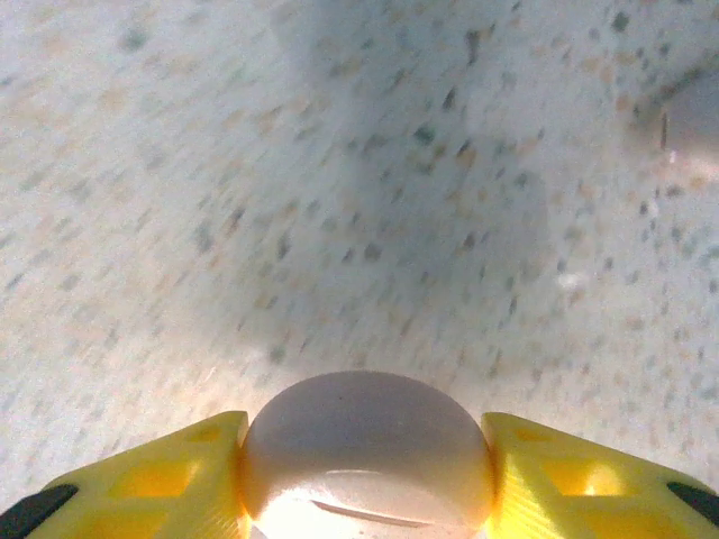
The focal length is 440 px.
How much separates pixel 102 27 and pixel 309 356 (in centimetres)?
7.3

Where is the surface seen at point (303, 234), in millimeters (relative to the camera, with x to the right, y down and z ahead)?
(-11, -8, 87)

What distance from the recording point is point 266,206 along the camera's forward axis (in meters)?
0.084

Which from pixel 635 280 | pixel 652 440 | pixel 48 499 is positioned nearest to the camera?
pixel 48 499

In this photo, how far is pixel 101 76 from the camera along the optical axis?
0.075m

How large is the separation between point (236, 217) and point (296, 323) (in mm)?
27

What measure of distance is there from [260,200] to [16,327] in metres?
0.072

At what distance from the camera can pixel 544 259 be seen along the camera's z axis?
8.5 cm

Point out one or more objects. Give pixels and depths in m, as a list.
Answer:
- charging case [365,460]: 0.068 m

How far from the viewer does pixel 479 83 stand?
71 millimetres

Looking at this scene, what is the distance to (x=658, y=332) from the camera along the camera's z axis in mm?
91

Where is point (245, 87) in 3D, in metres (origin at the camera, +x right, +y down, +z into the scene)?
(-0.020, -0.032, 0.074)

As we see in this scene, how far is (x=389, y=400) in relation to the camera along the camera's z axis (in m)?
0.072

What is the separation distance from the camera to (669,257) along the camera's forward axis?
83mm

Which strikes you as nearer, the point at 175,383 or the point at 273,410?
the point at 273,410

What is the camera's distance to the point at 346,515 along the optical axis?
0.236 ft

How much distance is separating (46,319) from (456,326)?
0.095 m

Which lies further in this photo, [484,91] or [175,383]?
[175,383]
